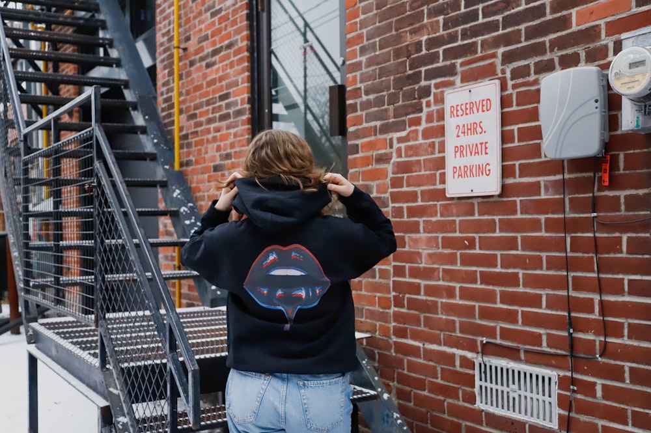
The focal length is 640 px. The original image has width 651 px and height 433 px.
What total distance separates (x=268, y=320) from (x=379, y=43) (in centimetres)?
212

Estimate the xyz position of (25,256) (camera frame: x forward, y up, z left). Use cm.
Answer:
(452, -29, 213)

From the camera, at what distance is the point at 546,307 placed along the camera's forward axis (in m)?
2.78

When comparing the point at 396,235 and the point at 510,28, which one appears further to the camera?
the point at 396,235

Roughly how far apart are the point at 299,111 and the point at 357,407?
209cm

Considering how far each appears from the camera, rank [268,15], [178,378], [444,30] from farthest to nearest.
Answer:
[268,15]
[444,30]
[178,378]

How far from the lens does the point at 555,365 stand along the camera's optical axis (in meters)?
2.74

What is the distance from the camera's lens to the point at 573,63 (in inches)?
104

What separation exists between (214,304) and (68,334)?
1.04m

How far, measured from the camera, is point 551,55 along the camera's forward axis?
2.73 meters

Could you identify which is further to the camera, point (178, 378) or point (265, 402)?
point (178, 378)

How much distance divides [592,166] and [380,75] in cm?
143

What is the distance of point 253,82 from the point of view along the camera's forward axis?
485 centimetres

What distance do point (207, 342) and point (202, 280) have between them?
1200 millimetres

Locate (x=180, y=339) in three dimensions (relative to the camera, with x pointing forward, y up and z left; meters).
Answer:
(2.61, -0.50, 0.60)

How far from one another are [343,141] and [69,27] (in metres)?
5.33

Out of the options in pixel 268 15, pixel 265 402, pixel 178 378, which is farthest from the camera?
pixel 268 15

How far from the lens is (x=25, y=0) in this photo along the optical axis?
636 centimetres

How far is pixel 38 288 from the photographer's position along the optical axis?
4262 millimetres

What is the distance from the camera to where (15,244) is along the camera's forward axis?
4.75 m

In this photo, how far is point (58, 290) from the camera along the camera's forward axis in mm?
4344

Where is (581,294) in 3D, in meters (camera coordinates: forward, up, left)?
(2.64, -0.32, -1.06)

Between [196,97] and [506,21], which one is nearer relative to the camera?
[506,21]
